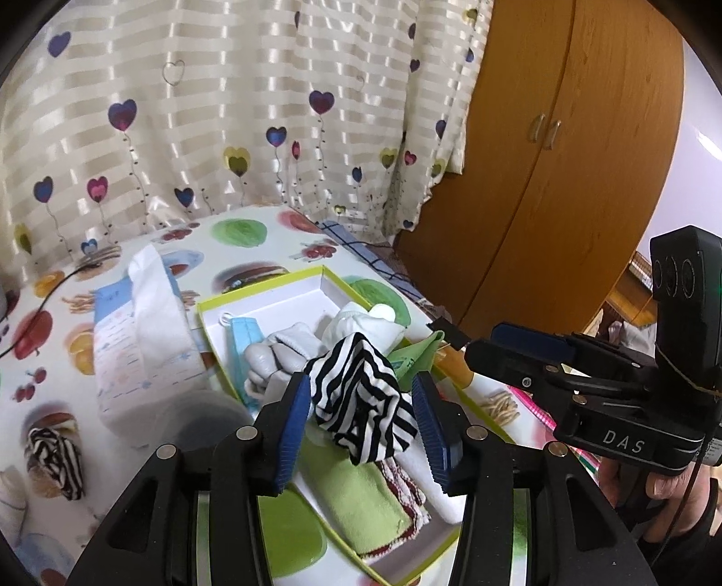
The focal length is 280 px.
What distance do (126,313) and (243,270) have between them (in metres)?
0.188

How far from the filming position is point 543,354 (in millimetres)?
153

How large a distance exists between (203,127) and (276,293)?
415mm

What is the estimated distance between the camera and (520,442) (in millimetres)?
218

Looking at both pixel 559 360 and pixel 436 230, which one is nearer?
pixel 559 360

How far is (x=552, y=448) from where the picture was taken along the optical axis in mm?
61

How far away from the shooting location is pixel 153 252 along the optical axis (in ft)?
0.650

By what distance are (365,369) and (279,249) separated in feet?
0.927

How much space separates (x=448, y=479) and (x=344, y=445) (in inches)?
4.08

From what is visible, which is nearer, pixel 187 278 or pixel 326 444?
pixel 326 444

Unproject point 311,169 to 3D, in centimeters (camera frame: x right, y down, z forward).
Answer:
(-12.8, -32.6, 68.3)

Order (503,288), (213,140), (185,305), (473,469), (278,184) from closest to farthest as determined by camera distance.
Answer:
1. (473,469)
2. (185,305)
3. (213,140)
4. (278,184)
5. (503,288)

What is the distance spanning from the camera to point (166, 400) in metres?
0.134

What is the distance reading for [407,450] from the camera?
15.3 cm

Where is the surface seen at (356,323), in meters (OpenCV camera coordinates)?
(-0.004, 0.025, 0.230)

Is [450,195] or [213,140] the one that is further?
[450,195]

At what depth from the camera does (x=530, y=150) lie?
2.158 feet

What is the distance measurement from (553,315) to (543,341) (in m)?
0.798

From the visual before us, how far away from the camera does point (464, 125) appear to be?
0.766m

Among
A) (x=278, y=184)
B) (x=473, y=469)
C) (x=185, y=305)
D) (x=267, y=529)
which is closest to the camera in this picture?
(x=473, y=469)

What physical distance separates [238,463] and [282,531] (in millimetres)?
78

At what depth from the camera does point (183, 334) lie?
145 mm

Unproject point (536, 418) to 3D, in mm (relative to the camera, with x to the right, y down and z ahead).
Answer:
(194, 136, 243)
